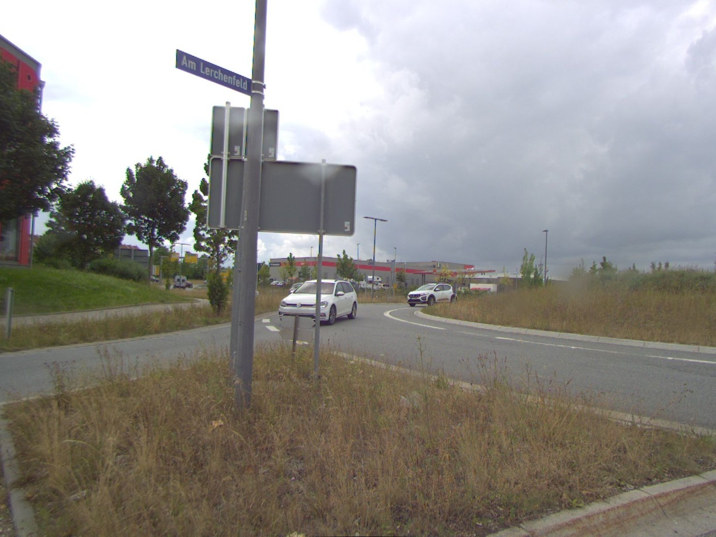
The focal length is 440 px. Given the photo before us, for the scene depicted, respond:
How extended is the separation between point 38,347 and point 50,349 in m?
0.28

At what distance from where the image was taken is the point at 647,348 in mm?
9091

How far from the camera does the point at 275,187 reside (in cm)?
576

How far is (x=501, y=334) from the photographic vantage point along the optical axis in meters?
10.9

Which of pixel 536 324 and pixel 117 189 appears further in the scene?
pixel 117 189

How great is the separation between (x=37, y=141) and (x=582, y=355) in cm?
1634

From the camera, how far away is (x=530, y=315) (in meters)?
13.4

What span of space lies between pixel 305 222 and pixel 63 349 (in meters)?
5.66

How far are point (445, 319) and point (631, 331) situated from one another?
18.3 feet

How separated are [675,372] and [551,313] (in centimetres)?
693

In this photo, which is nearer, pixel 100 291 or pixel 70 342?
pixel 70 342

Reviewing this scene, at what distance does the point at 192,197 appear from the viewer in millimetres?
16542

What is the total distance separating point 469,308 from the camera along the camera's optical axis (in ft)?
55.1

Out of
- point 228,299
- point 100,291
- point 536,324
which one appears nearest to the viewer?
point 228,299

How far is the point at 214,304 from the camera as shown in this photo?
1694 centimetres

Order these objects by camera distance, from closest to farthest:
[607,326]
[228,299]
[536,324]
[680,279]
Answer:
[228,299] < [607,326] < [536,324] < [680,279]

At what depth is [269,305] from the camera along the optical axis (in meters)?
21.4

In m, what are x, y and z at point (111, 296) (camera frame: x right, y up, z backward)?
(-10.48, -1.14, -18.91)

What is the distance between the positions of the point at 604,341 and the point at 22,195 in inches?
722

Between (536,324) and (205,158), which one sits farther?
(536,324)

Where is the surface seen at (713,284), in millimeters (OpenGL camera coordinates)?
(12583, -548, -15365)

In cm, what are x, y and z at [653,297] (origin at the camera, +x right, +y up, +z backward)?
(951, -90, -1400)

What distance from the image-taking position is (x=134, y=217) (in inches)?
1084
